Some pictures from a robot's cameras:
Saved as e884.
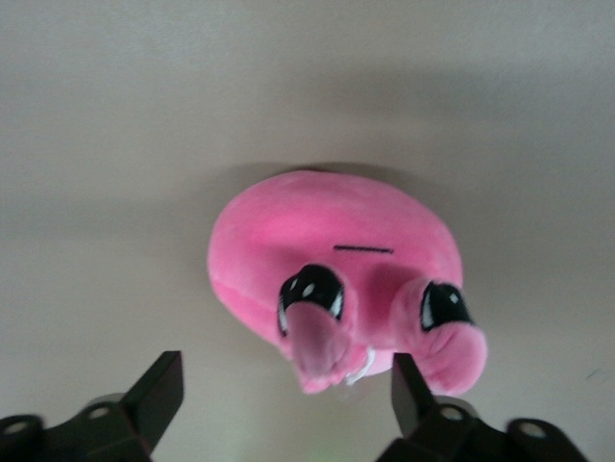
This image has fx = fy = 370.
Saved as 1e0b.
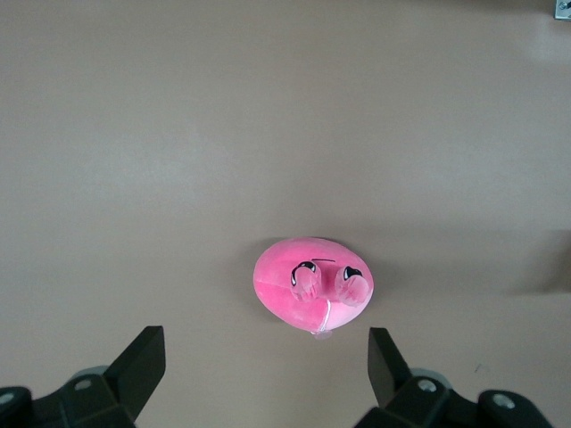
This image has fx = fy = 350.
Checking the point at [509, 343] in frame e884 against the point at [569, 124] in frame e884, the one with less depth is the point at [569, 124] in frame e884.
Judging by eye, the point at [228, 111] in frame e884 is 30.1 centimetres from the camera.
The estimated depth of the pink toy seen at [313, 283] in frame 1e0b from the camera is 44.4 centimetres.
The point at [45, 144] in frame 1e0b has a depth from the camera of 60.5 centimetres.
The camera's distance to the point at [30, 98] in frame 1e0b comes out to 59.8 centimetres.
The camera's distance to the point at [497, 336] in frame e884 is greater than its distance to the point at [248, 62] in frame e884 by 12.6 centimetres.
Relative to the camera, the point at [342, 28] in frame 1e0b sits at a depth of 60.2 centimetres.
